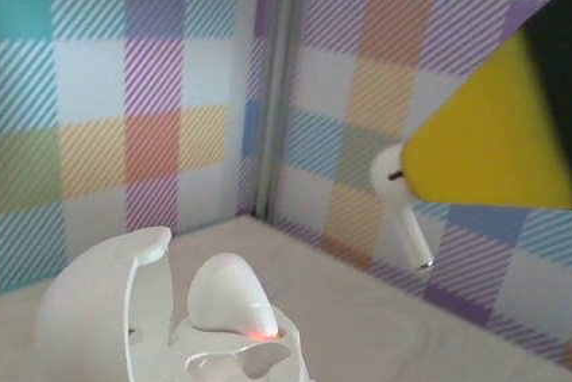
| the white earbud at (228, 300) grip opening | 1.3 centimetres |
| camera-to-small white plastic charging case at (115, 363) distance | 5.9 centimetres |
